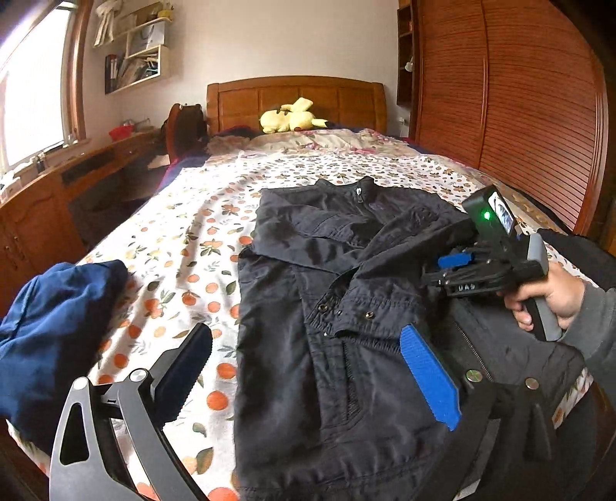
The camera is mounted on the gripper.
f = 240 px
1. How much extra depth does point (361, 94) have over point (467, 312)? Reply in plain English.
Point (361, 94) is farther by 54.6 inches.
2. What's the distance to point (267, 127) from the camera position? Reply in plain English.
About 59.0 inches.
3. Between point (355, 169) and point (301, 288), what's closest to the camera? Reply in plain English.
Should be point (301, 288).
